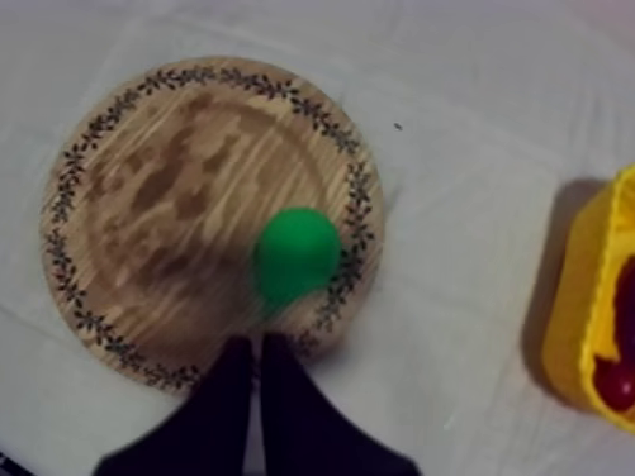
### gripper aperture needed for the pear in cm? No need to be exact. Digits only.
7

### For the log: distance between the basket at (577, 298) and the pear at (294, 253) in cm? No need to be exact. Digits only.
22

### camera to the basket distance pls
[cm] No need to be exact. Digits only.
33

